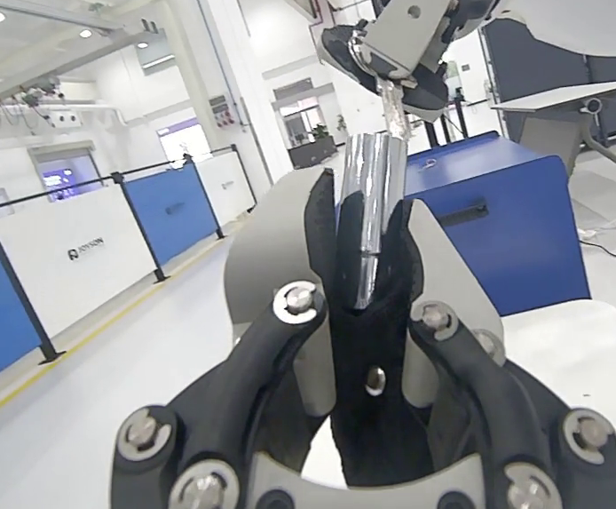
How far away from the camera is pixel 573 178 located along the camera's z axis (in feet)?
10.054

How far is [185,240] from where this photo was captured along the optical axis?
16.945ft

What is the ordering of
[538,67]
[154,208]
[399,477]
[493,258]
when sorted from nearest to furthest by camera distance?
1. [399,477]
2. [493,258]
3. [538,67]
4. [154,208]

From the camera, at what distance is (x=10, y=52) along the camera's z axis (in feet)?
18.108

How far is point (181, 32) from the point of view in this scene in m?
5.158

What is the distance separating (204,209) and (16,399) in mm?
3109

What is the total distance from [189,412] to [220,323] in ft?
9.441

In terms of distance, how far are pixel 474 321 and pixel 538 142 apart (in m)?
2.851

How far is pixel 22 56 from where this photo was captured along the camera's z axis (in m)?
5.366

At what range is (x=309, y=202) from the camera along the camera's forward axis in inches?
4.54

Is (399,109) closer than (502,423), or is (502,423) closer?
(502,423)

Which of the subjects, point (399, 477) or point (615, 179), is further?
point (615, 179)

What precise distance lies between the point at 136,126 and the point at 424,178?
6493mm

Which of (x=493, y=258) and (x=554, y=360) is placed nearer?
(x=554, y=360)

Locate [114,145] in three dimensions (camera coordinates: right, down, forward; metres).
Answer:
(-2.792, -1.583, 6.398)

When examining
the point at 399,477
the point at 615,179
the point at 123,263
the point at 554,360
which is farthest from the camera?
the point at 123,263

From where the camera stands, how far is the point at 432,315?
0.295 feet

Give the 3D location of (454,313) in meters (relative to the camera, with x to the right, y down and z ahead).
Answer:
(0.032, 0.013, 0.091)

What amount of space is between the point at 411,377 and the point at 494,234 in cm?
64.9

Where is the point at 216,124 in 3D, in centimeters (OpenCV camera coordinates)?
(-124.7, -176.0, 584.9)

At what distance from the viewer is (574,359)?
494 millimetres

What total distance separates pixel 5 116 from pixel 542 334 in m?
6.759

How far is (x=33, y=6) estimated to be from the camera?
4.654 m
